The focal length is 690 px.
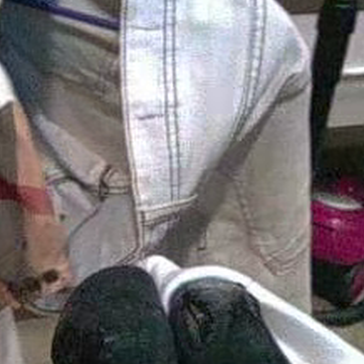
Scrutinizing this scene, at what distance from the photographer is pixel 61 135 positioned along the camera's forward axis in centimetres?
58.9

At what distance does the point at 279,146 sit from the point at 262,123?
2.4cm

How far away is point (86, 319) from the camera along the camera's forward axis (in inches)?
3.18

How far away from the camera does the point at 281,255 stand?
573 mm

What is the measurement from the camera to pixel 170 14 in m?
0.458

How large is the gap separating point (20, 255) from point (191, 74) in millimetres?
167

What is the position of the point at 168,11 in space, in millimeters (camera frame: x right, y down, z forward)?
(-10, -110, 457)

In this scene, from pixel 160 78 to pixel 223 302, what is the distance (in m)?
0.387

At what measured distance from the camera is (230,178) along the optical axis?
0.540 metres

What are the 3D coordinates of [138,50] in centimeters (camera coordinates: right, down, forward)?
(-3.0, -8.5, 45.8)

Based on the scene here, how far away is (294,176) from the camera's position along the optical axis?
0.530 meters

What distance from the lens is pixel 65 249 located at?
0.459 meters

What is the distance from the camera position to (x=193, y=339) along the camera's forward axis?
7.7cm

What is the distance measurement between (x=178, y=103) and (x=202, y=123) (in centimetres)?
2.1

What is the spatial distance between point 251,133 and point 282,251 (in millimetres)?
116

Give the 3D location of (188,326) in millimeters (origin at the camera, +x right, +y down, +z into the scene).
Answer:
(1, 17, 80)

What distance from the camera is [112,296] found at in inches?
3.36
